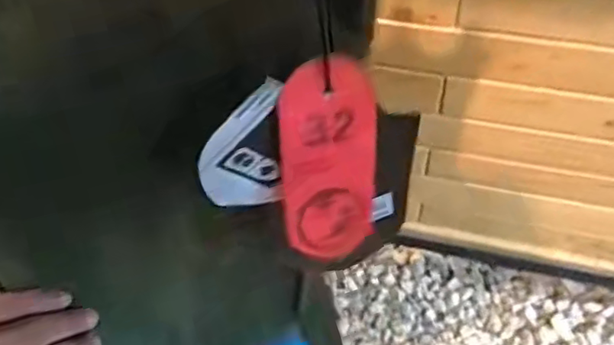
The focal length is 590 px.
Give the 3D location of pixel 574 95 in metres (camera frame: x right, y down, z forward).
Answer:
(0.309, -0.089, 0.684)

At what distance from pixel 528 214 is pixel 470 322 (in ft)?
0.864

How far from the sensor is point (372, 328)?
1044 mm

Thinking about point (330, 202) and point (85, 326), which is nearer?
point (330, 202)

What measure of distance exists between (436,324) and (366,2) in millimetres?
904

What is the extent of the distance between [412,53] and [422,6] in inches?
2.68

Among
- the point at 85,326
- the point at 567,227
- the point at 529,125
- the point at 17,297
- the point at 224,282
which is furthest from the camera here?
the point at 567,227

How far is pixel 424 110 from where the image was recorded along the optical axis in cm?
74.7

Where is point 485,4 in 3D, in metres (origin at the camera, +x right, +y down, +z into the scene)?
(0.185, -0.174, 0.615)

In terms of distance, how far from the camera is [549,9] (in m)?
0.602

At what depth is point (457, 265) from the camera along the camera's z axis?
1.100 m

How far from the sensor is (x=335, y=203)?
0.667 feet

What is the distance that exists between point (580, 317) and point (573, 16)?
615 millimetres

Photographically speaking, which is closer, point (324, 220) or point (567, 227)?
point (324, 220)

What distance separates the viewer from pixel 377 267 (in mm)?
1115

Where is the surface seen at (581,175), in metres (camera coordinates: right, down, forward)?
(0.365, 0.004, 0.787)

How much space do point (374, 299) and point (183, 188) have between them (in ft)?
2.379

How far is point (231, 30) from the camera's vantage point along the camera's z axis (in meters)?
0.212

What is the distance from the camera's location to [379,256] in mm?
1130

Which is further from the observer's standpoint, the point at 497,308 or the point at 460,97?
the point at 497,308

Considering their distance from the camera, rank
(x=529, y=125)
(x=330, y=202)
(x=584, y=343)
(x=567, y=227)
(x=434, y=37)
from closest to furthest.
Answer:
(x=330, y=202), (x=434, y=37), (x=529, y=125), (x=567, y=227), (x=584, y=343)

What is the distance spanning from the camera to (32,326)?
1.000 ft

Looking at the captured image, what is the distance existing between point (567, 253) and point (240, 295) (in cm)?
63.0
